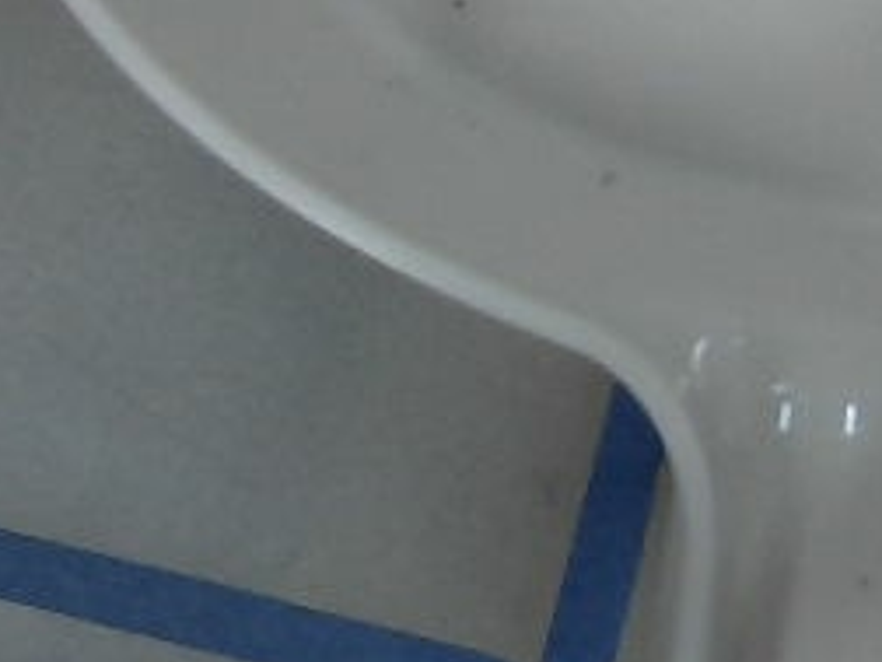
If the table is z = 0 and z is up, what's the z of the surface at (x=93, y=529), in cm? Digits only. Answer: 0.0
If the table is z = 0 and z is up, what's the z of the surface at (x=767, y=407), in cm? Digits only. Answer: 5.7
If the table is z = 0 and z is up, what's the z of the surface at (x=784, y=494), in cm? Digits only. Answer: 6.3
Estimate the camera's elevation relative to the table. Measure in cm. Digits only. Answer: 21.4
